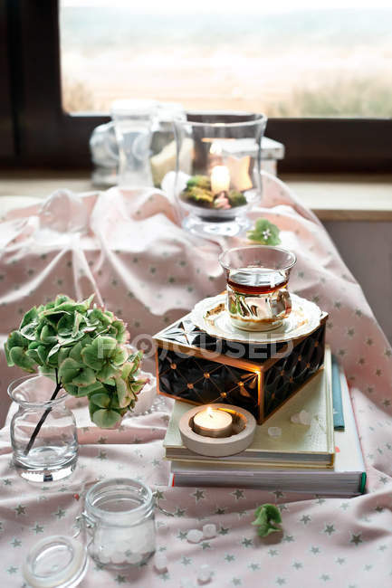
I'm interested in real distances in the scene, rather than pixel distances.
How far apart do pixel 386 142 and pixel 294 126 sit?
24 centimetres

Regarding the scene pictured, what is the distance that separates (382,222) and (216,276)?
20.4 inches

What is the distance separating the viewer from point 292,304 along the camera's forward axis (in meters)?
1.06

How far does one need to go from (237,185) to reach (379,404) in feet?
1.67

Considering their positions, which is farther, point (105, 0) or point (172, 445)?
point (105, 0)

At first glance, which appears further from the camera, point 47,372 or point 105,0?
point 105,0

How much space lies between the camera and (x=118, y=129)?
1.63 m

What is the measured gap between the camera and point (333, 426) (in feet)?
3.09

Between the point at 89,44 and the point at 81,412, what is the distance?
3.79 ft

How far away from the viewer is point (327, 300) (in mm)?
1241

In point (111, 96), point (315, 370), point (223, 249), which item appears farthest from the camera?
point (111, 96)

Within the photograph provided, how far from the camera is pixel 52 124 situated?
1879 mm

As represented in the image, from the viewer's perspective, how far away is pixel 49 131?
1883 mm

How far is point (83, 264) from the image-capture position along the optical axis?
1276 mm

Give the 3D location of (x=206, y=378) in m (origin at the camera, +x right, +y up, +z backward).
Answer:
(0.01, -0.11, -0.96)

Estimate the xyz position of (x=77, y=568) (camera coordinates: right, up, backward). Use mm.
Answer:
(-122, -282, -727)

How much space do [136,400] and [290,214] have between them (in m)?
0.68

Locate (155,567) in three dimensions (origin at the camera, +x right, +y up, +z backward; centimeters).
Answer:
(-4, -29, -76)

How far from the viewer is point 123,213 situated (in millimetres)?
1415

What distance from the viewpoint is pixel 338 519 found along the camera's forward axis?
82cm

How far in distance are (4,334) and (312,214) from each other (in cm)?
67

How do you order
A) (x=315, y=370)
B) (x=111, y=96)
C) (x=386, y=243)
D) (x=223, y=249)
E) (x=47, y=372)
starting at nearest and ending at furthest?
(x=47, y=372)
(x=315, y=370)
(x=223, y=249)
(x=386, y=243)
(x=111, y=96)

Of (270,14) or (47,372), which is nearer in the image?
(47,372)
